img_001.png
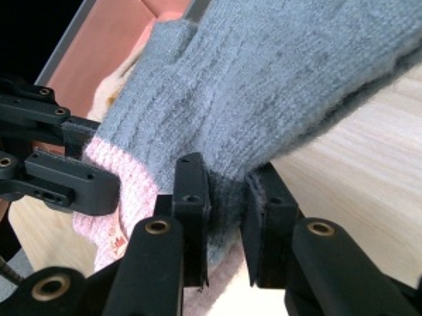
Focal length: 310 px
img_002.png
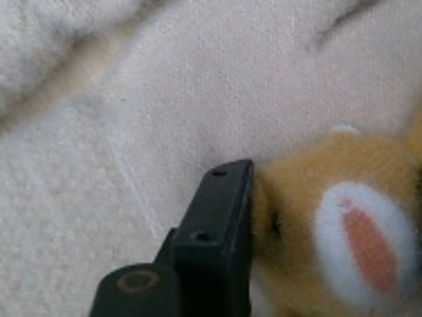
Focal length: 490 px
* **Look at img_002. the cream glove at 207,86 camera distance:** 4.5 inches
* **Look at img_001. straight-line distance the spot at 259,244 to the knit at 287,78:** 1.8 inches
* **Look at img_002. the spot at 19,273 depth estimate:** 5.1 inches
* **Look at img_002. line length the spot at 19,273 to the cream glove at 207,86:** 2.6 inches
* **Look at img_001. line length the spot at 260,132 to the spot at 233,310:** 7.8 inches
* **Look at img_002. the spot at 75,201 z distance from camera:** 4.8 inches
